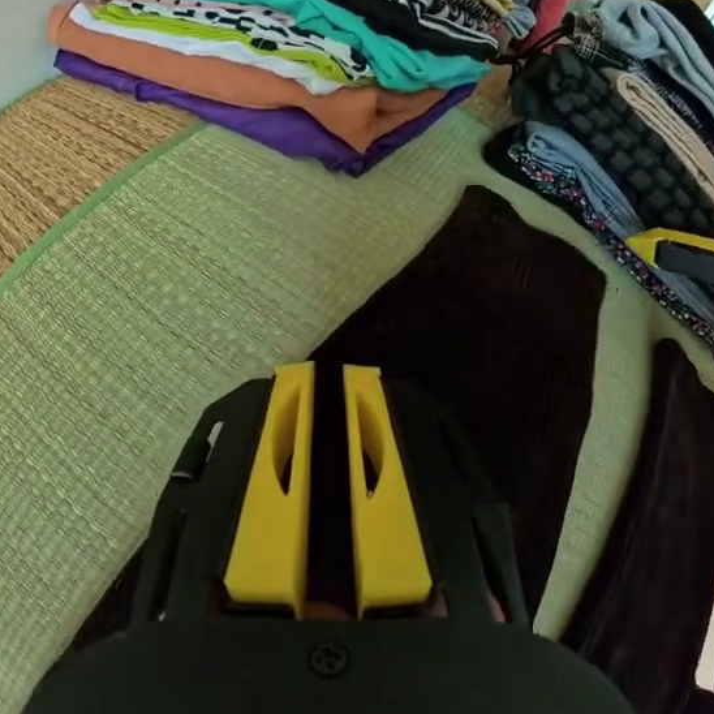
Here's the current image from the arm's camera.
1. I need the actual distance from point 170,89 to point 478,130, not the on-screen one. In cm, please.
35.1cm
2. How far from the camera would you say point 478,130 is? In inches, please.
15.5in
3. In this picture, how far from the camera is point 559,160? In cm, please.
31.5cm
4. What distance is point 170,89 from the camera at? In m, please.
0.282m
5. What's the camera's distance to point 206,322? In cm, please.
22.8cm
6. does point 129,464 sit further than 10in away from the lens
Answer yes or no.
no
